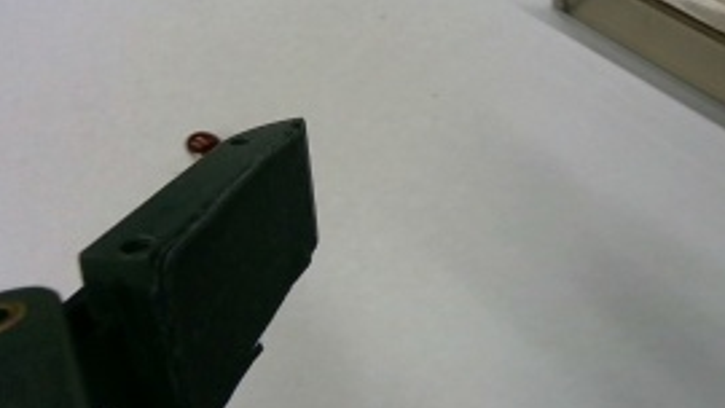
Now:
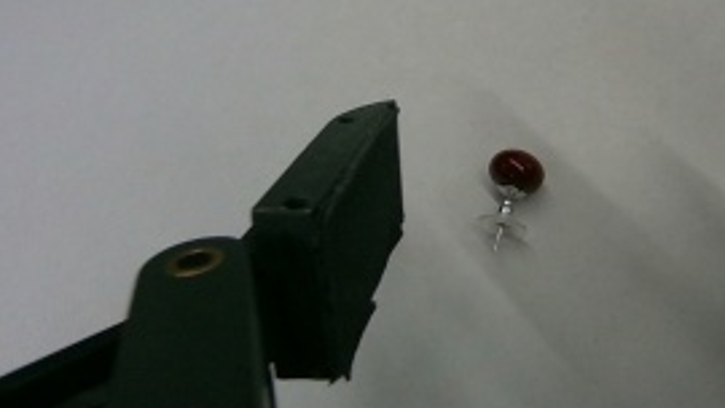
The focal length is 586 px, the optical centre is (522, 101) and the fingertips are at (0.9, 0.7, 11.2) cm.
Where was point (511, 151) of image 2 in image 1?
[200, 132]
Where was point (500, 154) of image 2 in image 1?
[193, 135]
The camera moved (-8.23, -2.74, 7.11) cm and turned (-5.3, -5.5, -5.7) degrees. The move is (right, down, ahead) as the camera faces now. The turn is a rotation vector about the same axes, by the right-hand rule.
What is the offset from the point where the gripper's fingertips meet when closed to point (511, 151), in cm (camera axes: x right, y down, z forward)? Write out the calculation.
Match in image 1: (200, 132)
Lens distortion: small
With the camera's turn undone = (200, 132) rotated by (5.3, 5.5, 5.7) degrees = (270, 50)
Shift in x = 270 - 511 = -241 px
Pixels from centre = 270 - 522 = -252 px
Depth = (focal length · move right - pixels from centre · move ahead) / shift = (586 · (-8.23) - (-252) · 7.11) / (-241) = (-4822.78 - (-1791.72)) / (-241) = -3031.06 / (-241) = 12.6 cm
Right of the camera = (x - centre x) · depth / focal length = (511 - 522) · 12.6 / 586 = -0.2 cm
Down from the camera = (y - centre y) · depth / focal length = (151 - 101) · 12.6 / 586 = 1.1 cm
Offset = (right, down, depth) - fingertips = (-0.2, 1.1, 12.6) - (0.9, 0.7, 11.2) = (-1.1, 0.4, 1.4) cm
Would the fingertips close on that exact spot? maybe
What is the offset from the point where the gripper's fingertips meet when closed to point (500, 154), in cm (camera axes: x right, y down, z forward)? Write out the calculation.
Match in image 1: (193, 135)
Lens distortion: small
With the camera's turn undone = (193, 135) rotated by (5.3, 5.5, 5.7) degrees = (264, 52)
Shift in x = 264 - 500 = -236 px
Pixels from centre = 264 - 522 = -258 px
Depth = (focal length · move right - pixels from centre · move ahead) / shift = (586 · (-8.23) - (-258) · 7.11) / (-236) = (-4822.78 - (-1834.38)) / (-236) = -2988.4 / (-236) = 12.7 cm
Right of the camera = (x - centre x) · depth / focal length = (500 - 522) · 12.7 / 586 = -0.5 cm
Down from the camera = (y - centre y) · depth / focal length = (154 - 101) · 12.7 / 586 = 1.1 cm
Offset = (right, down, depth) - fingertips = (-0.5, 1.1, 12.7) - (0.9, 0.7, 11.2) = (-1.4, 0.4, 1.5) cm
Would the fingertips close on that exact spot? maybe
